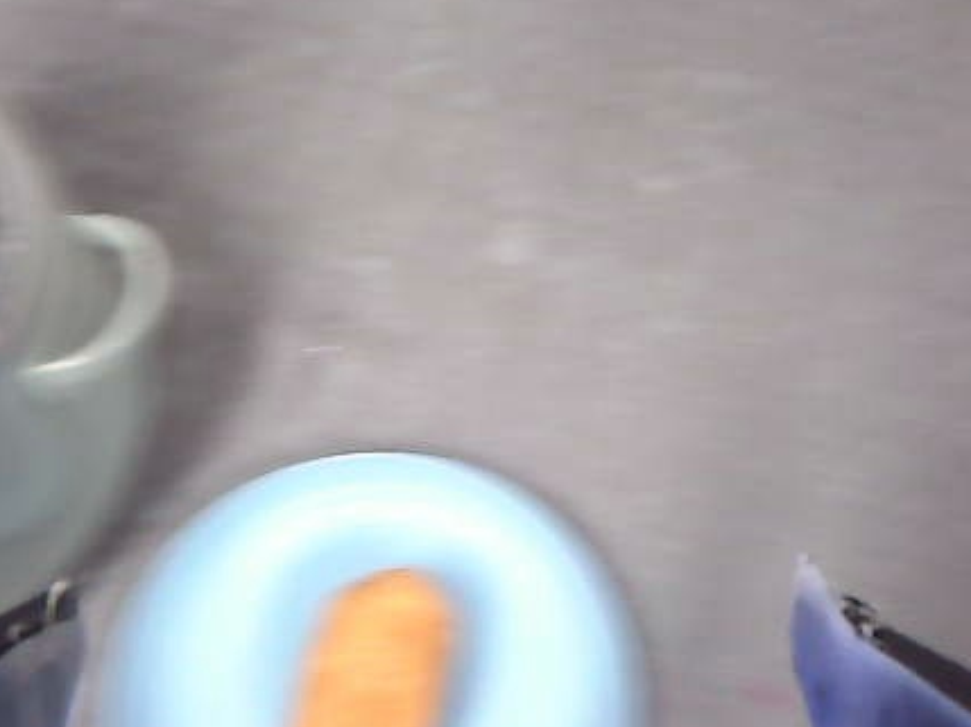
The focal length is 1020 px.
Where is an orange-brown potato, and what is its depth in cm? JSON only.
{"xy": [374, 673], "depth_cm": 36.1}
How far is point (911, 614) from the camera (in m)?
0.423
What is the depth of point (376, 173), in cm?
54.9
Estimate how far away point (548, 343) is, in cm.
49.4
